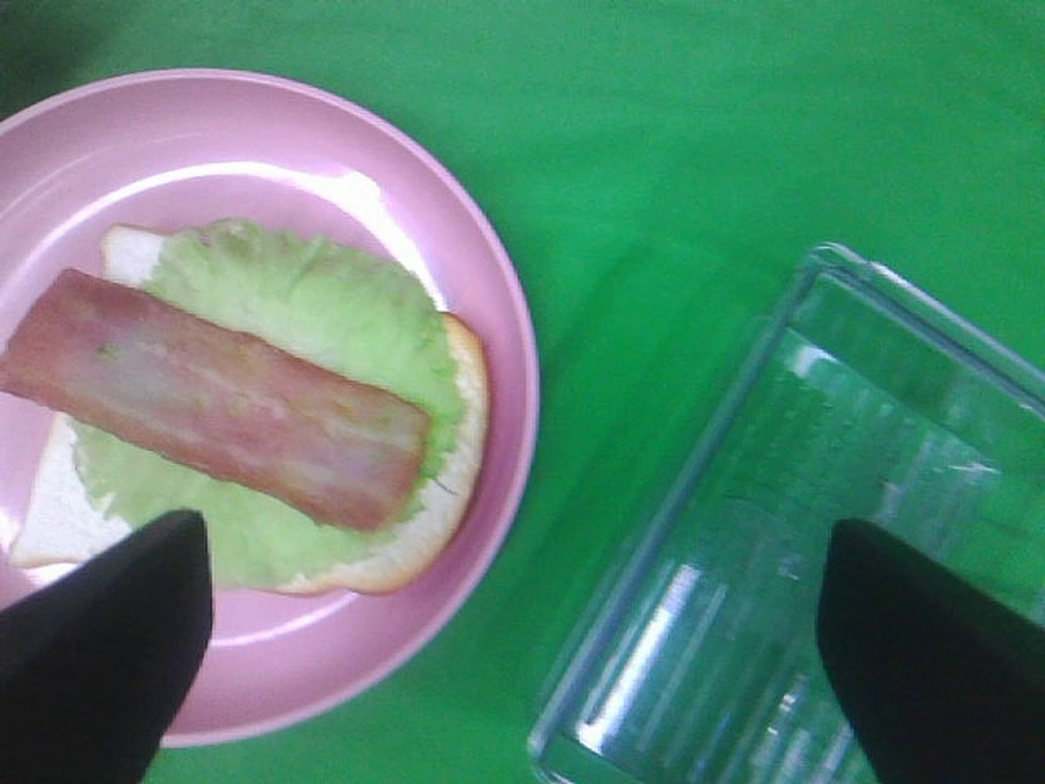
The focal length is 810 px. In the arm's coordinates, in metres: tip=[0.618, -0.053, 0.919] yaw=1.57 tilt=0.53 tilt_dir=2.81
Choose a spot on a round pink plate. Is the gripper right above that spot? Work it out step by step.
Round pink plate: at (168, 151)
Where the gripper would land: (427, 520)
Offset right in the image ≈ -0.088 m
Offset up in the image ≈ 0.124 m
Image right, in the arm's axes = (cos(yaw), sin(yaw)) = (cos(1.57), sin(1.57)) = (0.001, 1.000)
Image up, in the arm's axes = (-sin(yaw), cos(yaw)) = (-1.000, 0.001)
Move = offset right × image right + offset up × image up = -0.088 × (0.001, 1.000) + 0.124 × (-1.000, 0.001) = (-0.124, -0.088) m
Goal = tip + move = (0.618, -0.053) + (-0.124, -0.088) = (0.494, -0.141) m
Length of the move = √((-0.124)² + (-0.088)²) = 0.152 m
Lined up (within 0.02 m)? 0.152 ≥ 0.02, so no
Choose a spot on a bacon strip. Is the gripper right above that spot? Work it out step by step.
Bacon strip: at (201, 392)
Where the gripper would land: (427, 520)
Offset right in the image ≈ -0.070 m
Offset up in the image ≈ 0.040 m
Image right, in the arm's axes = (cos(yaw), sin(yaw)) = (cos(1.57), sin(1.57)) = (0.001, 1.000)
Image up, in the arm's axes = (-sin(yaw), cos(yaw)) = (-1.000, 0.001)
Move = offset right × image right + offset up × image up = -0.070 × (0.001, 1.000) + 0.040 × (-1.000, 0.001) = (-0.040, -0.070) m
Goal = tip + move = (0.618, -0.053) + (-0.040, -0.070) = (0.578, -0.123) m
Length of the move = √((-0.040)² + (-0.070)²) = 0.081 m
Lined up (within 0.02 m)? 0.081 ≥ 0.02, so no
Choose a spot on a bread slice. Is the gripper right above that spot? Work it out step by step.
Bread slice: at (62, 531)
Where the gripper would land: (427, 520)
Offset right in the image ≈ -0.109 m
Offset up in the image ≈ -0.002 m
Image right, in the arm's axes = (cos(yaw), sin(yaw)) = (cos(1.57), sin(1.57)) = (0.001, 1.000)
Image up, in the arm's axes = (-sin(yaw), cos(yaw)) = (-1.000, 0.001)
Move = offset right × image right + offset up × image up = -0.109 × (0.001, 1.000) + (-0.002) × (-1.000, 0.001) = (0.002, -0.109) m
Goal = tip + move = (0.618, -0.053) + (0.002, -0.109) = (0.620, -0.162) m
Length of the move = √(0.002² + (-0.109)²) = 0.109 m
Lined up (within 0.02 m)? 0.109 ≥ 0.02, so no
